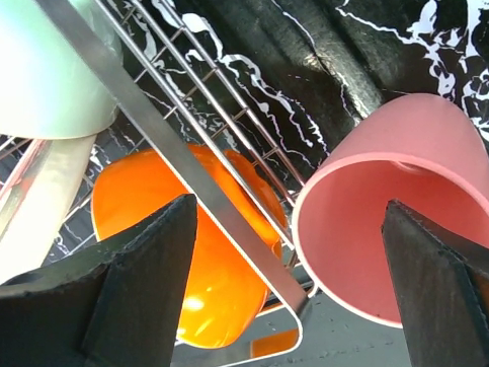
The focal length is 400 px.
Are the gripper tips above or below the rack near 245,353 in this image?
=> above
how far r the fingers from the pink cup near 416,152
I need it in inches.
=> 2.1
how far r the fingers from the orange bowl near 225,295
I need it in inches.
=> 2.4
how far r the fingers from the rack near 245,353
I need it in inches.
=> 4.1
